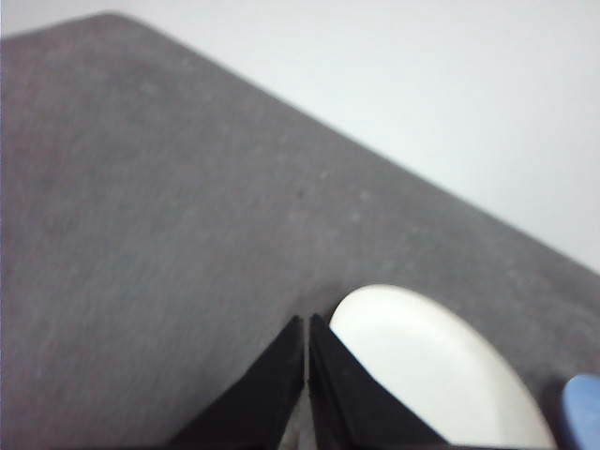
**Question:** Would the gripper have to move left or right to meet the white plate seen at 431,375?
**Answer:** right

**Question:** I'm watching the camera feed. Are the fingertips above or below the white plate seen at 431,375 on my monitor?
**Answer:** above

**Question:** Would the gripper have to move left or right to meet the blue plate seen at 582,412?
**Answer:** right

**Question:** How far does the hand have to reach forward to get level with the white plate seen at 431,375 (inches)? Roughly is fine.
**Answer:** 7 inches

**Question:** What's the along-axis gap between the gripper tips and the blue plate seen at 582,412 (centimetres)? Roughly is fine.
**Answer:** 22 centimetres

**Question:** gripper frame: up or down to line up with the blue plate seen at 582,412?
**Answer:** down

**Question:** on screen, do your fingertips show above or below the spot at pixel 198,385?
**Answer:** above

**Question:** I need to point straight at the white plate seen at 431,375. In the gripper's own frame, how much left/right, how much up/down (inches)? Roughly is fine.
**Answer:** right by 4 inches / down by 7 inches

